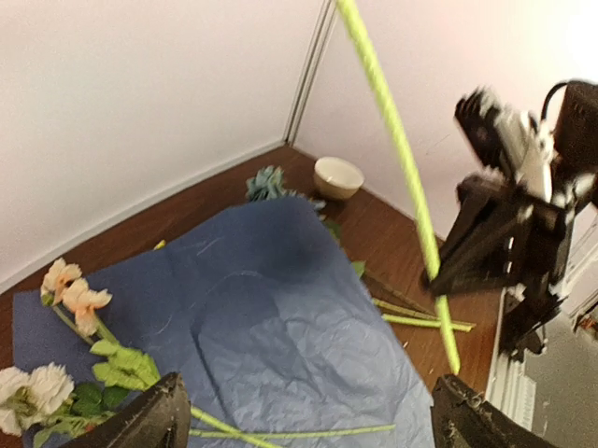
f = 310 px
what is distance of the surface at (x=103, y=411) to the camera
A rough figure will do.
around 27 cm
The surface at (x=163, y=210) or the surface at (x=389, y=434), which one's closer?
the surface at (x=389, y=434)
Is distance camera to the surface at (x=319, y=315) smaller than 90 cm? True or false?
true
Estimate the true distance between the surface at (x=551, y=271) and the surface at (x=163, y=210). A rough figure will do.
around 59 cm
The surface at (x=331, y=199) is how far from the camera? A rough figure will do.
around 73 cm
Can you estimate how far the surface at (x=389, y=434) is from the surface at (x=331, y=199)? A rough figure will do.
around 51 cm
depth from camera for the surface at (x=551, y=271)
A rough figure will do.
around 18 cm
